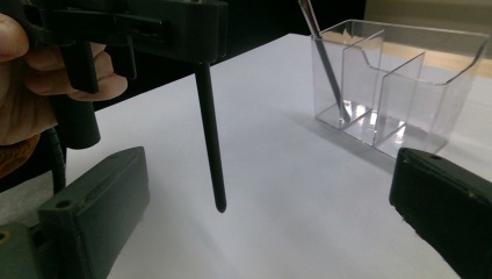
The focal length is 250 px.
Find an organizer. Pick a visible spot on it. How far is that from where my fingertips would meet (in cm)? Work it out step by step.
Where the fingertips would meet: at (265, 154), depth ≈ 11.2 cm
Organizer: at (393, 71), depth ≈ 21.3 cm
Forward = object depth - fingertip depth = 21.3 - 11.2 = 10.1 cm
Right of the fingertips ≈ 11.7 cm
Down from the fingertips ≈ -6.4 cm
Total distance = √(forward² + right² + down²) = √(10.1² + 11.7² + (-6.4)²) = 16.7 cm
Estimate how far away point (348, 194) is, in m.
0.219
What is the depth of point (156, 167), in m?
0.300
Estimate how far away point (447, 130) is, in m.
0.225
